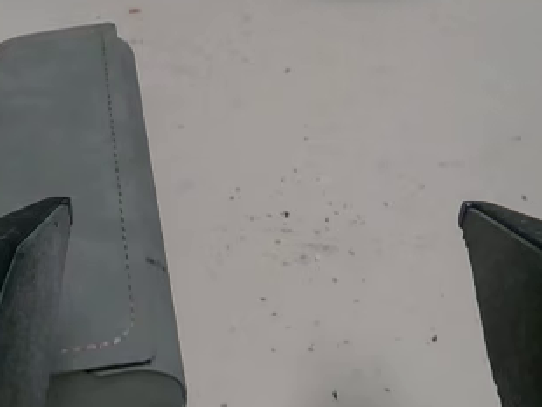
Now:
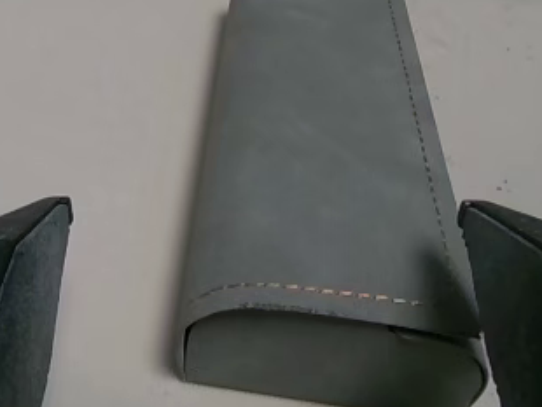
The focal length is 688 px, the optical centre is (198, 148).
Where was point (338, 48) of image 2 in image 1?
[57, 122]
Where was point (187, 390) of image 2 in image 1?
out of view
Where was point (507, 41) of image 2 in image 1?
[247, 51]
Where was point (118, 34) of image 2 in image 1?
out of view
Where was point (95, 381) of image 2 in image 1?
out of view
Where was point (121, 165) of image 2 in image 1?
out of view
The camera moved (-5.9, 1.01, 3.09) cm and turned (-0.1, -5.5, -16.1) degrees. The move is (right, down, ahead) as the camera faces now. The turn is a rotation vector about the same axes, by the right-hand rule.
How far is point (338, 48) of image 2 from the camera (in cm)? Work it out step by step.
Match in image 1: (57, 122)
Lens distortion: small
With the camera's turn undone = (57, 122) rotated by (0.1, 5.5, 16.1) degrees = (136, 93)
Shift in x = 136 − 338 = -202 px
Pixels from centre = 136 − 198 = -62 px
Depth = (focal length × move right − pixels from centre × move ahead) / shift = (688 × (-5.9) − (-62) × 3.09) / (-202) = (-4059.2 − (-191.58)) / (-202) = -3867.62 / (-202) = 19.1 cm
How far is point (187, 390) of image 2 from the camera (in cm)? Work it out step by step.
Match in image 1: out of view, so can't triangulate
Estimated depth ≈ 13.7 cm
